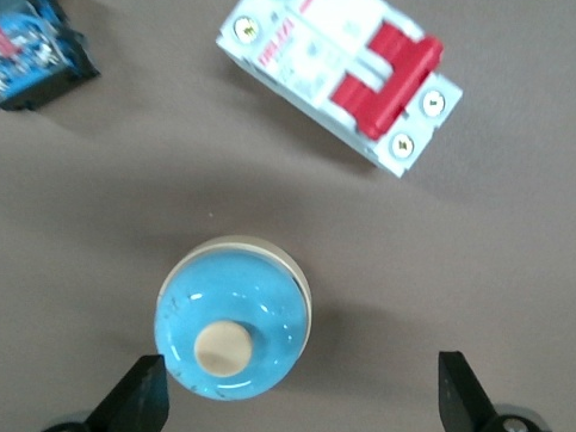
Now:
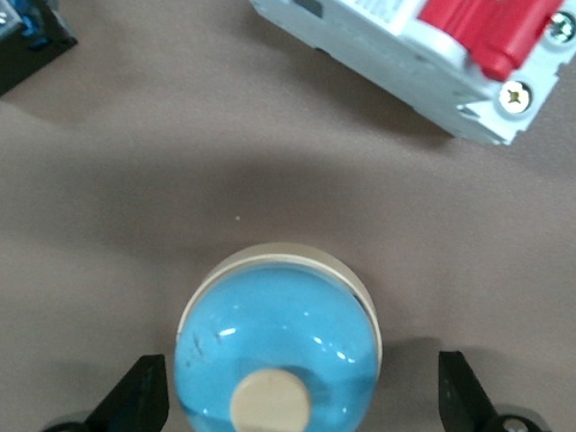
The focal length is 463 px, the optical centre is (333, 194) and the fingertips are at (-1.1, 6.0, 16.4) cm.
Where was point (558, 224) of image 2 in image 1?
[452, 236]
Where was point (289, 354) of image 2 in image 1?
[240, 313]
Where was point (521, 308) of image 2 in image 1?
[423, 296]
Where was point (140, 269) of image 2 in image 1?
[134, 248]
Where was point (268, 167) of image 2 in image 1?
[237, 178]
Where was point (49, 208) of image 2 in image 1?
[68, 199]
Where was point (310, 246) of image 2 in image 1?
[264, 239]
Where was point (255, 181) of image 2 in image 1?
[226, 188]
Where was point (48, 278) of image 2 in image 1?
[63, 253]
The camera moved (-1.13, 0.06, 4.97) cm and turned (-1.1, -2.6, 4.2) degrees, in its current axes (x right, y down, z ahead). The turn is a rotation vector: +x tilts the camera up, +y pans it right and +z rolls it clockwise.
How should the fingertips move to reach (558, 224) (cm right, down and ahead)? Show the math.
Same point in image 1: (452, 236)
Lens distortion: small
Corrected for the turn = (452, 236) rotated by (1.1, 2.6, -4.2) degrees = (477, 218)
Disparity in x = 477 - 558 = -81 px
Pixels from centre = 477 - 333 = 144 px
Depth = (focal length * move right - pixels from centre * move ahead) / disparity = (463 * (-1.13) - 144 * 4.97) / (-81) = (-523.19 - 715.68) / (-81) = -1238.87 / (-81) = 15.3 cm
Right of the camera = (x - centre x) * depth / focal length = (558 - 333) * 15.3 / 463 = 7.4 cm
Down from the camera = (y - centre y) * depth / focal length = (224 - 194) * 15.3 / 463 = 1.0 cm
Offset = (right, down, depth) - fingertips = (7.4, 1.0, 15.3) - (-1.1, 6.0, 16.4) = (8.5, -5.0, -1.1) cm
Would the fingertips close on that exact spot? no
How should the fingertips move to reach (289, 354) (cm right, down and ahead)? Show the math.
Same point in image 1: (240, 313)
Lens distortion: small
Corrected for the turn = (240, 313) rotated by (1.1, 2.6, -4.2) degrees = (271, 308)
Disparity in y = 308 - 354 = -46 px
Pixels from centre = 308 - 194 = 114 px
Depth = (focal length * move down - pixels from centre * move ahead) / disparity = (463 * 0.06 - 114 * 4.97) / (-46) = (27.78 - 566.58) / (-46) = -538.8 / (-46) = 11.7 cm
Right of the camera = (x - centre x) * depth / focal length = (289 - 333) * 11.7 / 463 = -1.1 cm
Down from the camera = (y - centre y) * depth / focal length = (354 - 194) * 11.7 / 463 = 4.0 cm
Offset = (right, down, depth) - fingertips = (-1.1, 4.0, 11.7) - (-1.1, 6.0, 16.4) = (0.0, -2.0, -4.7) cm
Would the fingertips close on that exact spot? no
